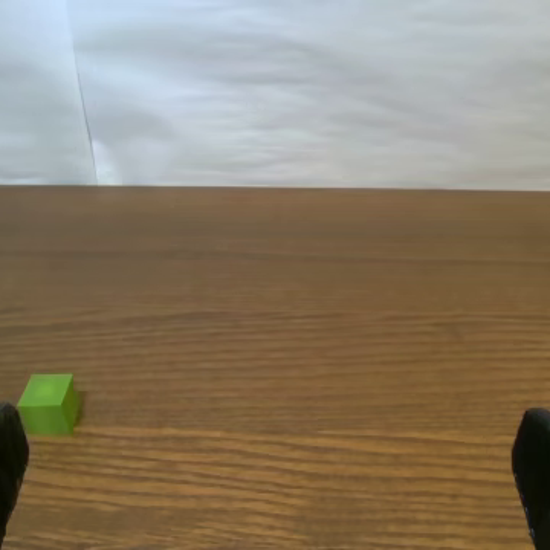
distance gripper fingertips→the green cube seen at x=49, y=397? Distance is 9.5 in.
